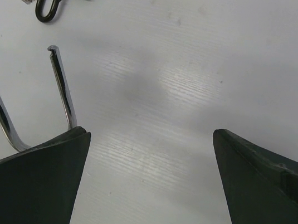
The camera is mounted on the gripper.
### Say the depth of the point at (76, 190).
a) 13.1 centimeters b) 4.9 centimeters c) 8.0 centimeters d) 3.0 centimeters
a)

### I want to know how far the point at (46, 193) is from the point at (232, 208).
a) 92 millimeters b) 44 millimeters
a)

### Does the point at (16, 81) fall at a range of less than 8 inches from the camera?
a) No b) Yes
a)

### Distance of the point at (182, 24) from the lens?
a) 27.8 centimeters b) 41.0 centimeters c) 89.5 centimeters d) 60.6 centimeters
a)

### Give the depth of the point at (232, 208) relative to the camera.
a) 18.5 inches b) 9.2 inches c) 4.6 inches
c)

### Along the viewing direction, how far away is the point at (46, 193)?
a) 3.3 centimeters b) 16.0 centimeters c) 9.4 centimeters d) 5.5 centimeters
c)

